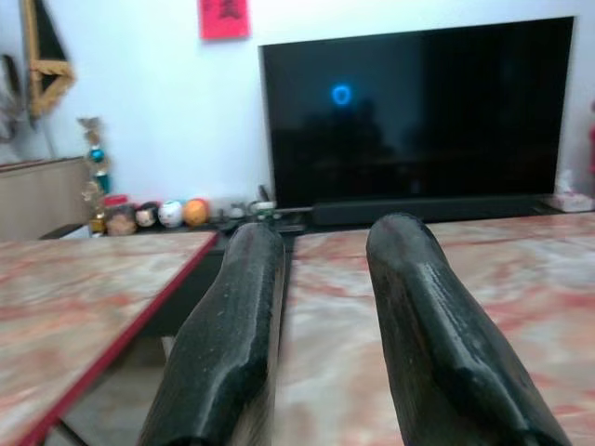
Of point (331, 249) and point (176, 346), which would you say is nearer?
point (176, 346)

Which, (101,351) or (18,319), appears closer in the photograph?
(101,351)

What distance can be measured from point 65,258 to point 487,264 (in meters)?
0.903

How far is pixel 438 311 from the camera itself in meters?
0.064

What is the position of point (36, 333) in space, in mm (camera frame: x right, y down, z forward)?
(-389, 166, 539)

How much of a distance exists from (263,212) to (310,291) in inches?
40.93

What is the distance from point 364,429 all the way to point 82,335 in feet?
1.369

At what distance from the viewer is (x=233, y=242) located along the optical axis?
0.095 meters

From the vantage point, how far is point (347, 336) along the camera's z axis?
46.4 cm

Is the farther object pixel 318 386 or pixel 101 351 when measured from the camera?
pixel 101 351

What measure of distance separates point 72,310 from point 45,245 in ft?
1.638

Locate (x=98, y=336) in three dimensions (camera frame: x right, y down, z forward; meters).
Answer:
(-0.286, 0.164, 0.516)

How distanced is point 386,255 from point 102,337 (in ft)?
1.779

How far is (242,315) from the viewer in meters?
0.063

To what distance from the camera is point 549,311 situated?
18.43 inches

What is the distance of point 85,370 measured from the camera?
451 millimetres

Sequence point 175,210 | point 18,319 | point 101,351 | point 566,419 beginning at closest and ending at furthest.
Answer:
point 566,419, point 101,351, point 18,319, point 175,210

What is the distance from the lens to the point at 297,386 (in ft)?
1.274

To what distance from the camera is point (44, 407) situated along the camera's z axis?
0.392 meters

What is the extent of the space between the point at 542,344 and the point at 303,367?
10.49 inches

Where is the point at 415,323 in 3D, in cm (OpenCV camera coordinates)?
(2.0, 1.8, 6.6)

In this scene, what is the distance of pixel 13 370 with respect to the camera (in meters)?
0.458

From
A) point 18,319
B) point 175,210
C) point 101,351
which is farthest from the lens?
point 175,210
